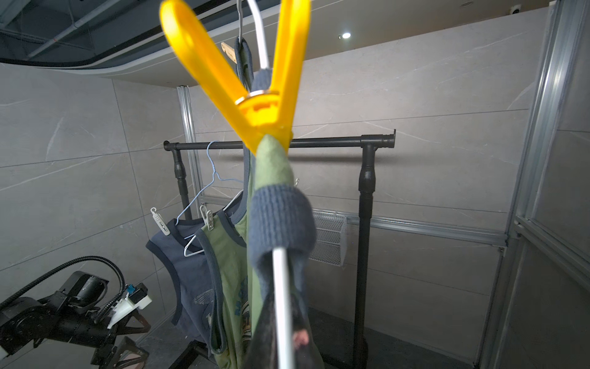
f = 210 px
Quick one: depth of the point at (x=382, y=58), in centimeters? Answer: 61.2 centimeters
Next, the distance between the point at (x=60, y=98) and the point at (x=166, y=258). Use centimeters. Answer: 57.8 centimeters
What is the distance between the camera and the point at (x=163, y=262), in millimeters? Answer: 522 millimeters
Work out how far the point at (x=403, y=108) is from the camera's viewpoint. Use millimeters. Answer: 618 millimeters
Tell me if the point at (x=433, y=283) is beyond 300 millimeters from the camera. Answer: yes
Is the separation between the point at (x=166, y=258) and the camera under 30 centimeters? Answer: no
